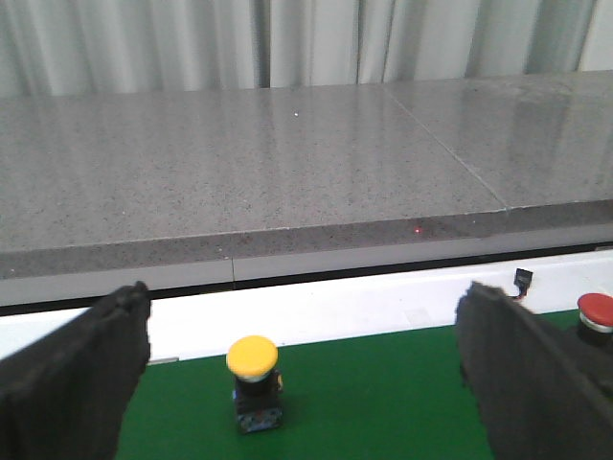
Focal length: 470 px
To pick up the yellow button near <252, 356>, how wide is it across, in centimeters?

Roughly 3.8cm.

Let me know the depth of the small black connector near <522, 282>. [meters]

Maybe 0.640m.

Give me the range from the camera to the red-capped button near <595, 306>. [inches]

Depth: 15.9in.

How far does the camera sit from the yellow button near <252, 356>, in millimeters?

Somewhere near 353mm.

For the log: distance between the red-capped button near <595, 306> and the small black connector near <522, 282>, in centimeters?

Best guess: 24.1cm.

